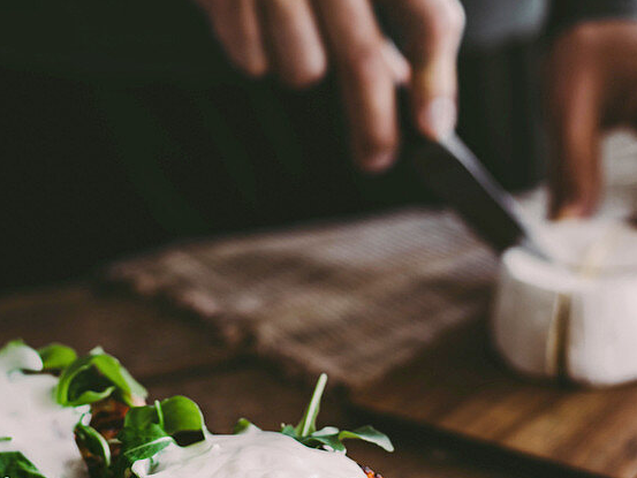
Query: For pixel (x=131, y=183) and pixel (x=326, y=52), which is farther from the camera?
Result: Pixel (x=131, y=183).
Query: Based on this photo, what's the distance between pixel (x=456, y=257) and the knife seen at (x=469, y=189)? A rough figure will do.
Result: 0.10 m.
Query: Tell me how far into the scene the knife seen at (x=469, y=189) sits, measured from the camera. A rough figure will do.
Result: 0.68 m.
Query: what's the real distance pixel (x=159, y=156) to pixel (x=326, y=52)
A rough figure will do.
Result: 0.20 m.
